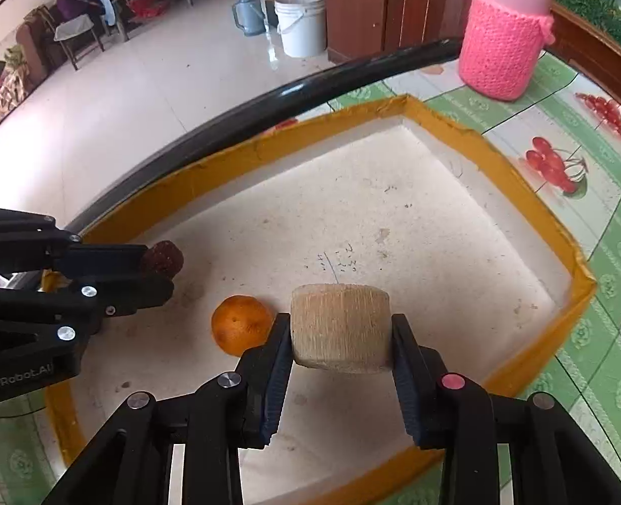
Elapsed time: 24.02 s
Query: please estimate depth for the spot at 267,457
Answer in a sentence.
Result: In this image, the depth of the spot at 267,457 is roughly 134 millimeters.
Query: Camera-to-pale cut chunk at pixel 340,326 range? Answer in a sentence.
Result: Seen from the camera, the pale cut chunk at pixel 340,326 lies at a depth of 97 millimeters.
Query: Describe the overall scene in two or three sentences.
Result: A black gripper holds a pale, cylindrical block over a shallow white tray with a yellow edge, and a small round orange item lies in the tray. Another black gripper at the left holds a dark red, roundish object. The tray rests on a green and white patterned covering, with a pale floor, a bucket and a chair in the background.
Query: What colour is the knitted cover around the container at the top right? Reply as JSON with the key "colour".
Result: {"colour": "pink"}
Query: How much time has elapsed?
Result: 24.02 seconds
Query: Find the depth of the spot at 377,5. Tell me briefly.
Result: The spot at 377,5 sits 962 millimeters from the camera.
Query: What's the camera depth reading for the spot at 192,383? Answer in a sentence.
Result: The spot at 192,383 has a depth from the camera of 154 millimeters.
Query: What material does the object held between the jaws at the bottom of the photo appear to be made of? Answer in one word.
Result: Wood
